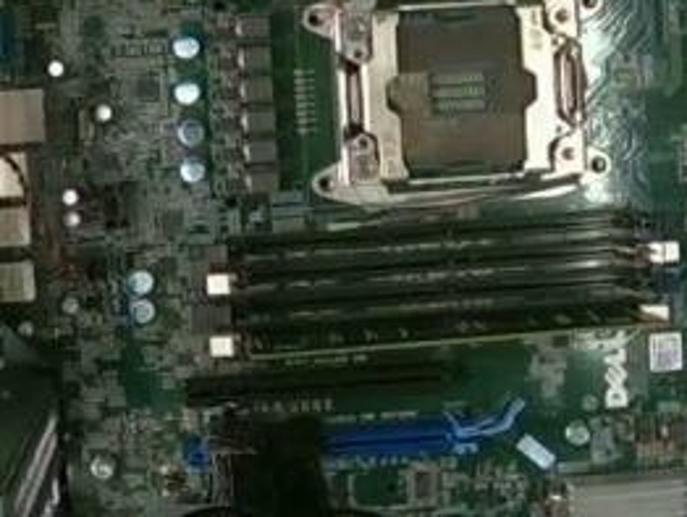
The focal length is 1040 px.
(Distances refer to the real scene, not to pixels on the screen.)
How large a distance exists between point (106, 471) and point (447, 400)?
11.9 centimetres

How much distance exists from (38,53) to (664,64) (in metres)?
0.213

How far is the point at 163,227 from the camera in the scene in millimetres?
346

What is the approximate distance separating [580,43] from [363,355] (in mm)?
129

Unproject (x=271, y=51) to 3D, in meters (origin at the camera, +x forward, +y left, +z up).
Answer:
(0.343, 0.024, 0.070)

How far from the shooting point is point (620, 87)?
0.362 m

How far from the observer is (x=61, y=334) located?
347 millimetres

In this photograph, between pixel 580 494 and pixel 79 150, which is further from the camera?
pixel 580 494

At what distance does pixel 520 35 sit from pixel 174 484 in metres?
0.193

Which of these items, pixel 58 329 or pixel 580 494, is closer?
pixel 58 329

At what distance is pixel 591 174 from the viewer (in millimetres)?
364

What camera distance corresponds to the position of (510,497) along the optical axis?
377mm

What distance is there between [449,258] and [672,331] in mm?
83

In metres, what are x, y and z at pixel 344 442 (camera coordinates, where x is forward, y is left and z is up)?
(0.364, 0.001, -0.062)

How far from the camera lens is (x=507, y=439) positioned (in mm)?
374

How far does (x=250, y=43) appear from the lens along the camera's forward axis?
0.341 metres

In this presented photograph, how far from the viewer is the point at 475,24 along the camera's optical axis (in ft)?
1.149

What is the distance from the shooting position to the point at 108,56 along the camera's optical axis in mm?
336

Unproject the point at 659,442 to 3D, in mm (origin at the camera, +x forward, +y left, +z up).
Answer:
(382, -108, -62)

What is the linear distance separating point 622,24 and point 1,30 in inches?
8.25
